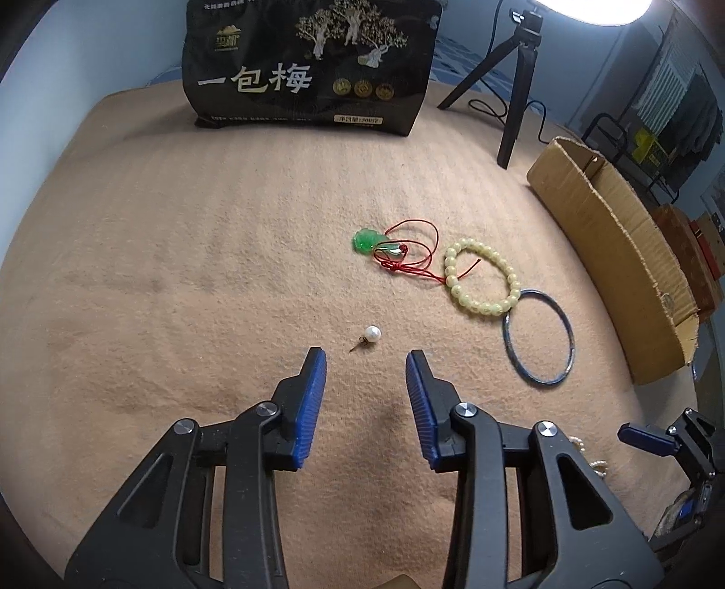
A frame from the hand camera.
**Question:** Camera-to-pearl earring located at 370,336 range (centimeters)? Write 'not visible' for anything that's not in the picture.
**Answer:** 14.2 cm.

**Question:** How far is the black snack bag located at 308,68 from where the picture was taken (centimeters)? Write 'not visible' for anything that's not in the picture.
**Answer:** 19.0 cm.

